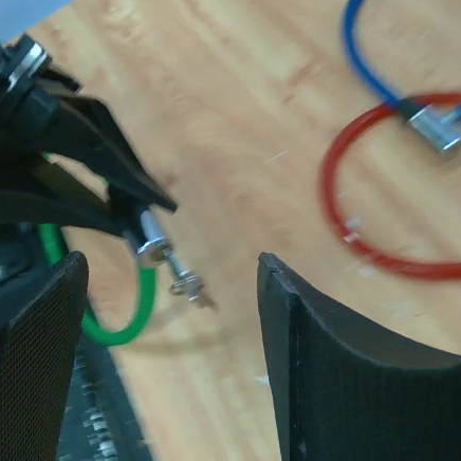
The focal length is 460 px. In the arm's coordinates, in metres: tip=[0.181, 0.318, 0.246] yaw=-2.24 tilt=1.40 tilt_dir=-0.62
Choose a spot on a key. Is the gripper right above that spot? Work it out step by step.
Key: pixel (186, 284)
Going straight down, the gripper lands at: (261, 378)
Offset right in the picture ≈ -0.017 m
Offset up in the picture ≈ 0.022 m
Picture right, in the arm's axes = (cos(yaw), sin(yaw)) = (cos(-2.24), sin(-2.24)) = (-0.620, -0.784)
Picture up, in the arm's axes = (-sin(yaw), cos(yaw)) = (0.784, -0.620)
Move = offset right × picture right + offset up × picture up = -0.017 × (-0.620, -0.784) + 0.022 × (0.784, -0.620) = (0.028, 0.000) m
New position = tip + move = (0.181, 0.318) + (0.028, 0.000) = (0.209, 0.318) m
Distance to move = √(0.028² + 0.000²) = 0.028 m
Lined up (within 0.02 m)? 0.028 ≥ 0.02, so no
